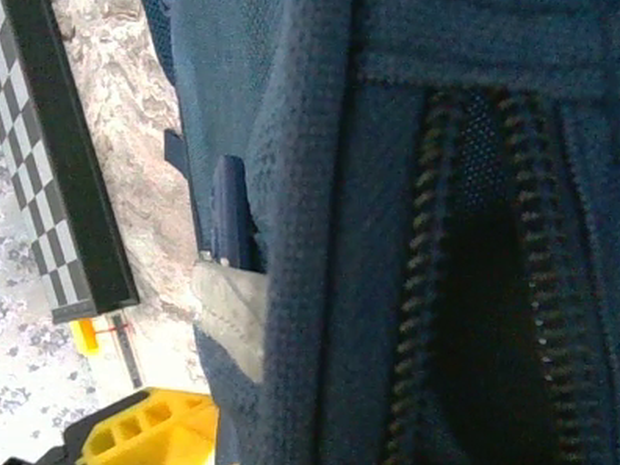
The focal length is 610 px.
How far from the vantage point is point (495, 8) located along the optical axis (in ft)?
0.20

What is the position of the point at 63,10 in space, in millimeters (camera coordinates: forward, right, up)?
(563, -229, 206)

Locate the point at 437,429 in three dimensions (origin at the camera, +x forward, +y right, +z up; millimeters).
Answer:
(76, 16, -25)

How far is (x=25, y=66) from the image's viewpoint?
56.4 cm

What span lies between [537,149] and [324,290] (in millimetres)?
27

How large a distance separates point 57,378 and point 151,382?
24.7cm

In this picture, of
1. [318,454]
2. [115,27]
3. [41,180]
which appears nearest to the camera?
[318,454]

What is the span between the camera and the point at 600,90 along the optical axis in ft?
0.21

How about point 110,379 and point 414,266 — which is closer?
point 414,266

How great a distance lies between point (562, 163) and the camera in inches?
2.52

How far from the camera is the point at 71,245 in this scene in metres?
0.58

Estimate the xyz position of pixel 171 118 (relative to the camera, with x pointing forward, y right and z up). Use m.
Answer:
(0.446, -0.101, 0.083)

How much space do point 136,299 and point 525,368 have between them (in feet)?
1.80

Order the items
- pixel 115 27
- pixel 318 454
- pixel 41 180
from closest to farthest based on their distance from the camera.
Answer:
pixel 318 454 < pixel 115 27 < pixel 41 180

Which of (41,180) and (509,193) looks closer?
(509,193)

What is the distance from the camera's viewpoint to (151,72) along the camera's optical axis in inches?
17.95

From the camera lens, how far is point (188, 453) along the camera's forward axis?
0.25 metres

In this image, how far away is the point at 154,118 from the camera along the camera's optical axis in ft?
1.54

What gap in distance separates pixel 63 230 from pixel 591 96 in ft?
1.92

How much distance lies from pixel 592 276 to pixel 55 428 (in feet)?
2.78

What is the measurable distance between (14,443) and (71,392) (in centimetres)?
9.2

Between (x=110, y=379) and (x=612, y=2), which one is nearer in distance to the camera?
(x=612, y=2)

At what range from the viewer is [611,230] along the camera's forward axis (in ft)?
0.22
